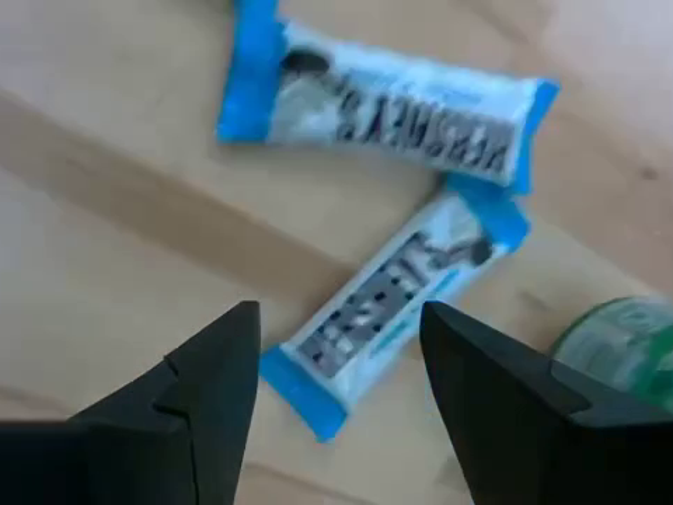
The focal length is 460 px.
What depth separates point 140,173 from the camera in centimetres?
12.1

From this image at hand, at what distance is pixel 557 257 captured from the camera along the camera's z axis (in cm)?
15.6

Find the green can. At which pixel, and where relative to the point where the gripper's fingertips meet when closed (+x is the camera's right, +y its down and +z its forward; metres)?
(656, 349), offset (0.086, 0.010, 0.024)

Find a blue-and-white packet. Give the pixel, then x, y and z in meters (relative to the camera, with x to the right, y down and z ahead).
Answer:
(390, 316), at (0.016, 0.019, 0.138)

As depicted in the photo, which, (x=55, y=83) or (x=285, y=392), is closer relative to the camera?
(x=55, y=83)

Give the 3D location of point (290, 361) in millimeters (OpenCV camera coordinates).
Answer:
(-14, 33, 138)

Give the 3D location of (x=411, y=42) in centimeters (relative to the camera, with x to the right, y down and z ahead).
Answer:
(2.1, -6.0, 13.1)

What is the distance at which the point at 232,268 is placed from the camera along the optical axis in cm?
13.2

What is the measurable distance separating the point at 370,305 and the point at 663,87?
12.0 centimetres

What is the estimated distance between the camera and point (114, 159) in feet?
0.39

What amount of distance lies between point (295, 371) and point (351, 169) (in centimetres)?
6.3

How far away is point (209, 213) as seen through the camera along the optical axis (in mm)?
127

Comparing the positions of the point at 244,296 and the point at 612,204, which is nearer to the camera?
the point at 244,296

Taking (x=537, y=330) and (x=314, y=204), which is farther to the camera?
(x=537, y=330)

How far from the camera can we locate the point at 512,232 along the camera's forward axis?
14.2 centimetres

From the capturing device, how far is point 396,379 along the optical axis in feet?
0.50

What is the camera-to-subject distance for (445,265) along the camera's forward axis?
13.9 centimetres

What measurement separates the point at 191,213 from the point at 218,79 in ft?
0.12

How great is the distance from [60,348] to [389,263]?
0.10m
